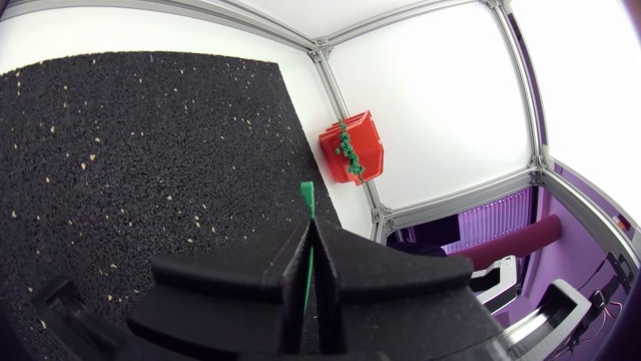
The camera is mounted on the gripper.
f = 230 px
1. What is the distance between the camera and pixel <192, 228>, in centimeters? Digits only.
19.0
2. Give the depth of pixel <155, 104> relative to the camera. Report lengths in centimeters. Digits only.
18.3
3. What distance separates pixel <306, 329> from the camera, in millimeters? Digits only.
283
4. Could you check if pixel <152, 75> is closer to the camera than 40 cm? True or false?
True.
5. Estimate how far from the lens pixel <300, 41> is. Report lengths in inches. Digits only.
23.5
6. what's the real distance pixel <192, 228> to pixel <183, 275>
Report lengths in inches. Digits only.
7.1
